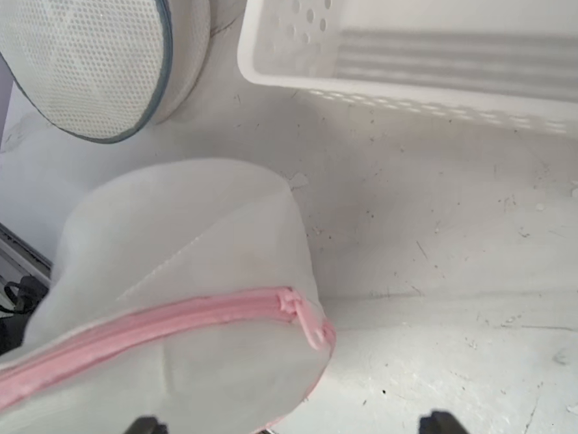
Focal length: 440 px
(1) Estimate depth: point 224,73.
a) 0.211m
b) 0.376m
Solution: b
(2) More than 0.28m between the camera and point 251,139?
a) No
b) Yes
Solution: b
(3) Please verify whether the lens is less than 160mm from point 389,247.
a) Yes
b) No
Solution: b
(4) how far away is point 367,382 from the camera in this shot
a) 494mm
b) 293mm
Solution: b
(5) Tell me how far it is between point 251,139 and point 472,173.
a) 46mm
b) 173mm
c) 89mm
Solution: b
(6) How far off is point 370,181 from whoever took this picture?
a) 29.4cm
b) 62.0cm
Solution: a
